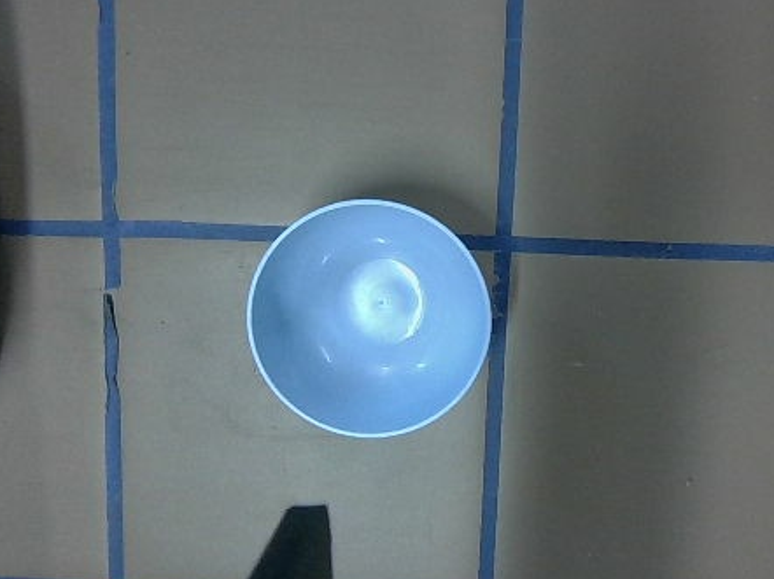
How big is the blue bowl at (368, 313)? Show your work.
Real span ≈ 13.4 cm
Edges: (247, 318), (489, 318)
Span in pixels = 489 - 247 = 242 px
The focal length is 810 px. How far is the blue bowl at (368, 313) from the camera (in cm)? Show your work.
Distance = focal length · real span / span in pixels = 810 · 13.4 / 242 = 44.9 cm
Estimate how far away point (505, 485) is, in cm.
52.1
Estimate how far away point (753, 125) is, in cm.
48.7
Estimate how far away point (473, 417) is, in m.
0.516
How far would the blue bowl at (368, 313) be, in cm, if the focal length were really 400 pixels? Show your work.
Distance = focal length · real span / span in pixels = 400 · 13.4 / 242 = 22.1 cm
